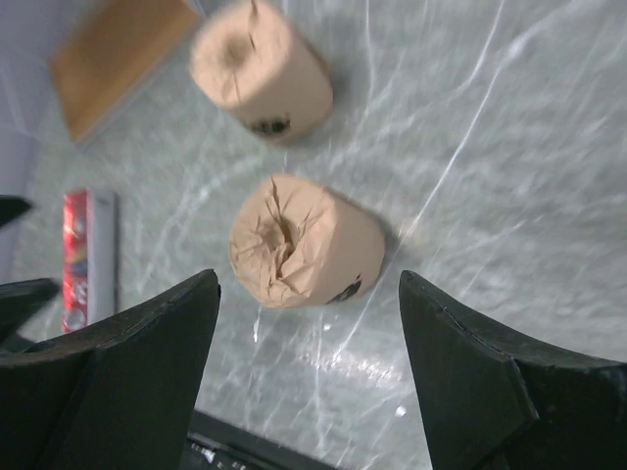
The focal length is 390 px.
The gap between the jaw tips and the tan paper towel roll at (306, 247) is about fourteen centimetres.
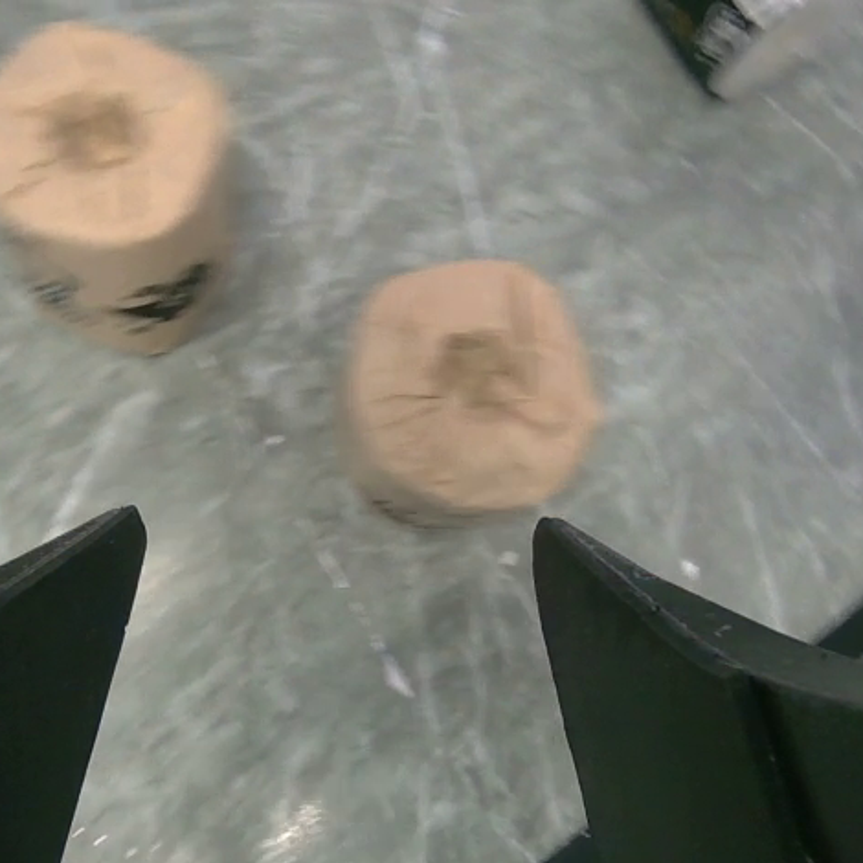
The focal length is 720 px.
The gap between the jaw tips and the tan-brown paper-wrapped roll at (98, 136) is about twenty-three centimetres.
